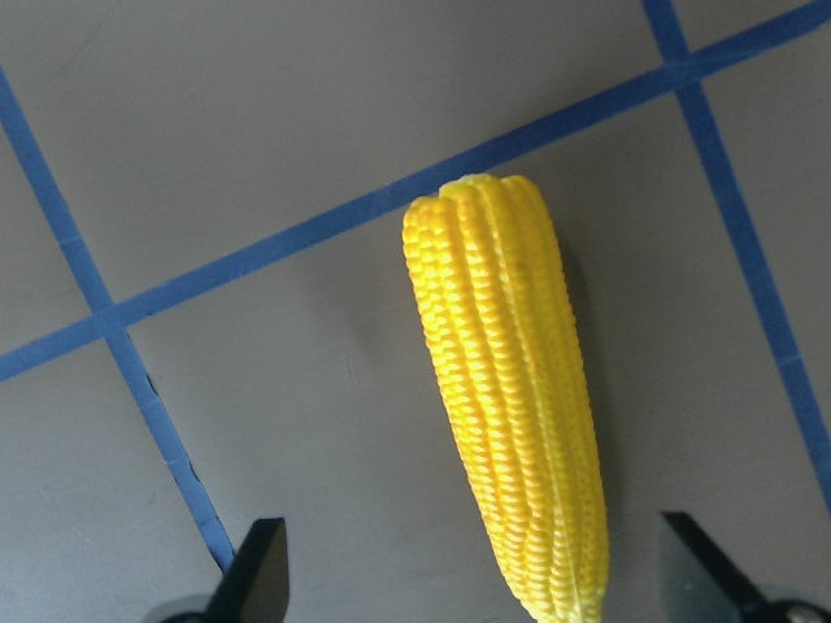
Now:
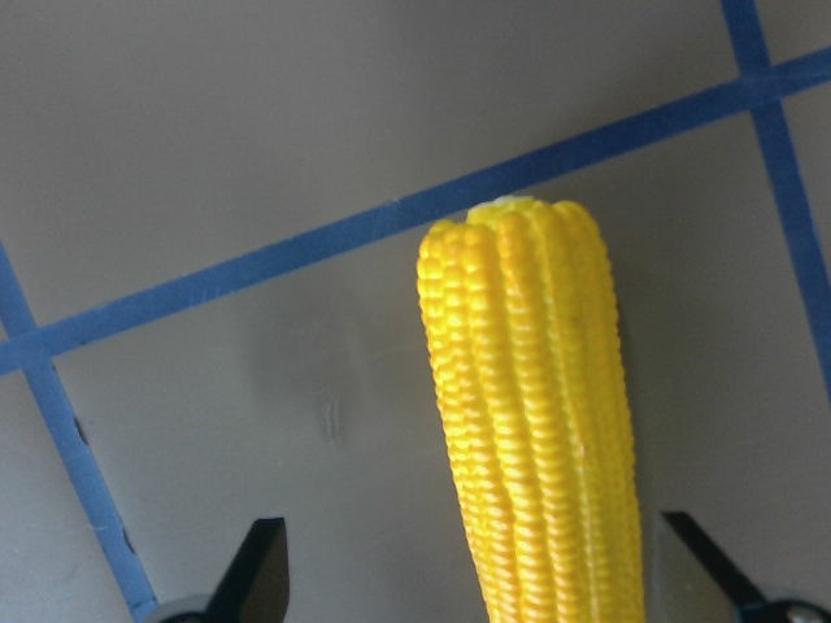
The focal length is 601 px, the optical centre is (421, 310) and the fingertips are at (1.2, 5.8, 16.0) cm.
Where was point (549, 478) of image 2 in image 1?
[510, 390]
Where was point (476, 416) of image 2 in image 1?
[451, 346]
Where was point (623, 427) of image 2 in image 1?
[572, 350]
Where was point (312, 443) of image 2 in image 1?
[334, 384]
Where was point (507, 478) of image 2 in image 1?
[478, 392]
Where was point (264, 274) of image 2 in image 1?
[287, 251]
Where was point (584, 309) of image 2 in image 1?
[529, 257]
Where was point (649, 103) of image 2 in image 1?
[588, 92]
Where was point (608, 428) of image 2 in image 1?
[556, 350]
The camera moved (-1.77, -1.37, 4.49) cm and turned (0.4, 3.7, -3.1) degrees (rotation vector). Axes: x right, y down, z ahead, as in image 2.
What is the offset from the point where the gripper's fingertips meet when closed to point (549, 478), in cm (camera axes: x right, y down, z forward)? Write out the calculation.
Match in image 1: (510, 390)
Lens distortion: small
With the camera's turn undone = (510, 390) rotated by (-0.4, -3.7, 3.1) degrees = (466, 397)
Disparity in x = 466 − 549 = -83 px
Pixels from centre = 466 − 421 = 45 px
Depth = (focal length × move right − pixels from centre × move ahead) ÷ disparity = (601 × (-1.77) − 45 × 4.49) ÷ (-83) = (-1063.77 − 202.05) ÷ (-83) = -1265.82 ÷ (-83) = 15.3 cm
Right of the camera = (x − centre x) × depth ÷ focal length = (549 − 421) × 15.3 ÷ 601 = 3.3 cm
Down from the camera = (y − centre y) × depth ÷ focal length = (478 − 310) × 15.3 ÷ 601 = 4.3 cm
From the fingertips = (right, down, depth) − fingertips = (3.3, 4.3, 15.3) − (1.2, 5.8, 16.0) = (2.1, -1.5, -0.7) cm
Would the fingertips close on that exact spot? maybe
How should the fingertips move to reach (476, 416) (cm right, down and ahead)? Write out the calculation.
Match in image 1: (451, 346)
Lens distortion: small
With the camera's turn undone = (451, 346) rotated by (-0.4, -3.7, 3.1) degrees = (410, 351)
Disparity in x = 410 − 476 = -66 px
Pixels from centre = 410 − 421 = -11 px
Depth = (focal length × move right − pixels from centre × move ahead) ÷ disparity = (601 × (-1.77) − (-11) × 4.49) ÷ (-66) = (-1063.77 − (-49.39)) ÷ (-66) = -1014.38 ÷ (-66) = 15.4 cm
Right of the camera = (x − centre x) × depth ÷ focal length = (476 − 421) × 15.4 ÷ 601 = 1.4 cm
Down from the camera = (y − centre y) × depth ÷ focal length = (416 − 310) × 15.4 ÷ 601 = 2.7 cm
From the fingertips = (right, down, depth) − fingertips = (1.4, 2.7, 15.4) − (1.2, 5.8, 16.0) = (0.2, -3.1, -0.6) cm
Would the fingertips close on that exact spot? no
